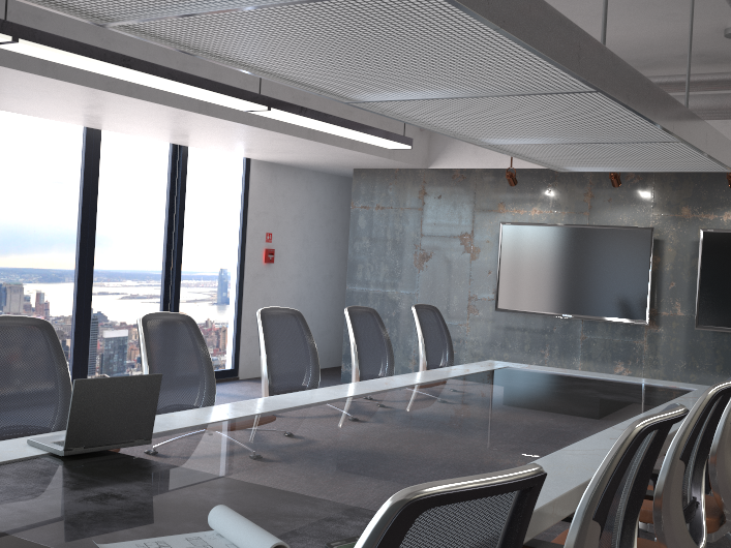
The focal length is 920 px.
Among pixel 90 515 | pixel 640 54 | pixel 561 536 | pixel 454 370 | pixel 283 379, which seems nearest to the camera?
pixel 90 515

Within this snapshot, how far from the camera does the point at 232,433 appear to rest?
12.6 ft

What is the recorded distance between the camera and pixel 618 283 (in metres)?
9.07

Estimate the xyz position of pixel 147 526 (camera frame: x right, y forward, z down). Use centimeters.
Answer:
(-59, 251, 69)

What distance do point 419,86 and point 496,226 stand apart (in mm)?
5792

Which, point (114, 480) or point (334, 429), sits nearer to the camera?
point (114, 480)

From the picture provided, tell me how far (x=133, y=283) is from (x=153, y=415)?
6.01 m

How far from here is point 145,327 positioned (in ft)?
14.9

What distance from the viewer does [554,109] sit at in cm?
463

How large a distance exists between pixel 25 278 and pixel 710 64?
20.7 feet

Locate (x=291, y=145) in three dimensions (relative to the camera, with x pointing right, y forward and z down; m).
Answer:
(-0.72, 8.84, -1.24)

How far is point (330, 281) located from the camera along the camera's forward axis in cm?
1214

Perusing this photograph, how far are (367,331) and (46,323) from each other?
8.52 feet

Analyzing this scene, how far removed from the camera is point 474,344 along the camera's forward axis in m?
10.0

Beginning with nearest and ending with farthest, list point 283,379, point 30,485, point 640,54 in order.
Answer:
point 30,485, point 283,379, point 640,54

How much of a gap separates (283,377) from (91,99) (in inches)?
106

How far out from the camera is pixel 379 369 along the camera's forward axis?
631 centimetres

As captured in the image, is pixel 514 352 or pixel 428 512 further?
pixel 514 352

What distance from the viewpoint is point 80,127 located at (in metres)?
8.56

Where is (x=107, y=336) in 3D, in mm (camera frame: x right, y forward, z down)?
(-2533, 9014, 612)

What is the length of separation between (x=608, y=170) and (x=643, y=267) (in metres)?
2.01

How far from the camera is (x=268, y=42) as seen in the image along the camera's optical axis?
3.52 m
